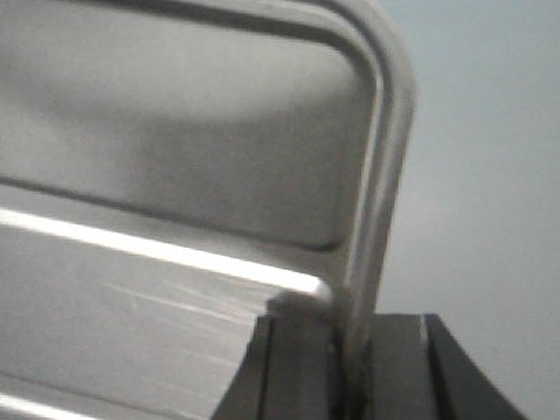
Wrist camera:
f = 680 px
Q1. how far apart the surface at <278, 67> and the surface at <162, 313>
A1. 5.6 cm

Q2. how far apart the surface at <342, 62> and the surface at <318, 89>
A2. 0.7 cm

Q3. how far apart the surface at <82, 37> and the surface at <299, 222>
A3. 5.1 cm

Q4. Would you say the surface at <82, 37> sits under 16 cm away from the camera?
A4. yes

